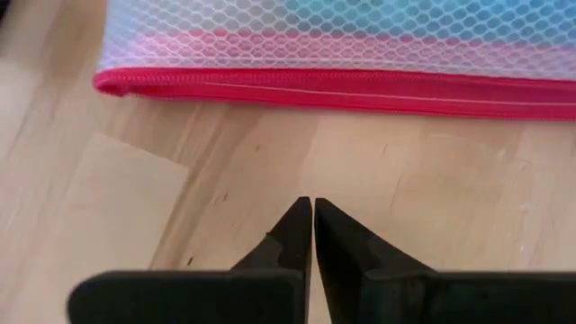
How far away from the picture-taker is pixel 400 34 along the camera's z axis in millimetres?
101

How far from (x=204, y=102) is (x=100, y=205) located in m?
0.06

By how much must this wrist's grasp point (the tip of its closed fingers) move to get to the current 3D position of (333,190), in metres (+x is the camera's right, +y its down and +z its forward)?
(0.010, -0.005, 0.022)

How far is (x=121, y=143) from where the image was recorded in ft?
0.42

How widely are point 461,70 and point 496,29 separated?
17mm

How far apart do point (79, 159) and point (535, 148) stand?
205mm

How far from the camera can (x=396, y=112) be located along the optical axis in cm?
12.8

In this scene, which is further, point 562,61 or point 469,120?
point 469,120

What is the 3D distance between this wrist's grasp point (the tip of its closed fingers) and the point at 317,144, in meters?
0.03

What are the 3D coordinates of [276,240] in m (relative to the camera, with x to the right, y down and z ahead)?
(-0.002, 0.019, 0.071)

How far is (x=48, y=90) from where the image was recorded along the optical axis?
0.410 feet

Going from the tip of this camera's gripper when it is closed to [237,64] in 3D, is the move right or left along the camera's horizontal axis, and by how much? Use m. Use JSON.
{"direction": "left", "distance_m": 0.027}

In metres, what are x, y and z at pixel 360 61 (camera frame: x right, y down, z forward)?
(0.026, -0.034, 0.101)

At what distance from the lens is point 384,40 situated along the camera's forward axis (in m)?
0.10

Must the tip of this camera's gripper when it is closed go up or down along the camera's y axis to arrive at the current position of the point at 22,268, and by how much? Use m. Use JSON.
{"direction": "down", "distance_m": 0.027}

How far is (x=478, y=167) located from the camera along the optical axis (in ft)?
0.44

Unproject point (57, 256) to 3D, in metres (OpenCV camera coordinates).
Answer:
(-0.097, 0.040, 0.123)

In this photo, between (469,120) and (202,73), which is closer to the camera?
(202,73)

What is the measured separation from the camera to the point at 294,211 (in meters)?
0.09

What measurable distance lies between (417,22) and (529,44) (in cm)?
4.2

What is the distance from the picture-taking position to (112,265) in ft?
0.41

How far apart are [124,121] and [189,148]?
31 millimetres

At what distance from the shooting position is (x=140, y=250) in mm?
126

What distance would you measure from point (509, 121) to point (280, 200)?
4.44 inches
